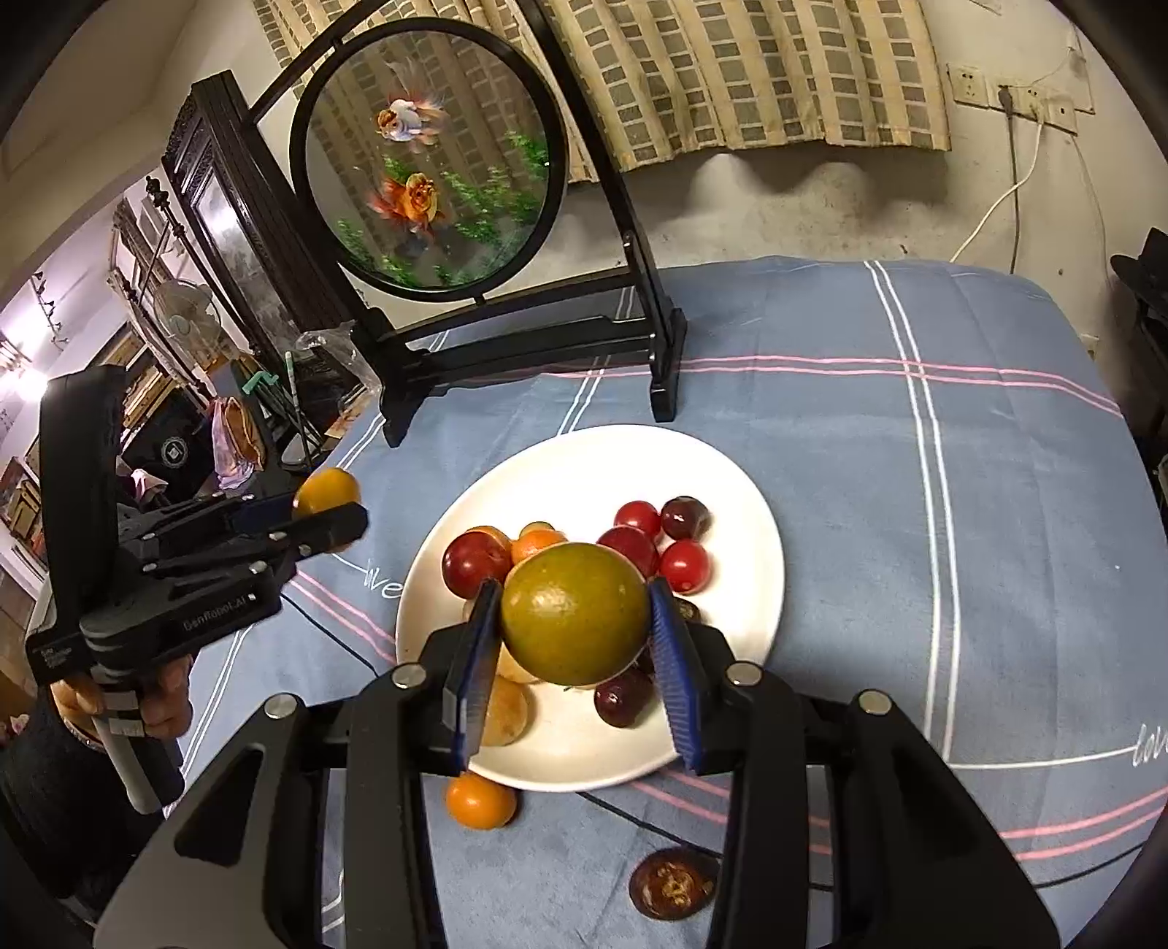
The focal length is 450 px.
Is it the greenish orange at (574, 614) or the small orange at (480, 800) that's farther from the camera?
1) the greenish orange 2) the small orange
2) the small orange
Test: the greenish orange at (574, 614) width greater than 9 cm?
1) No 2) Yes
1) No
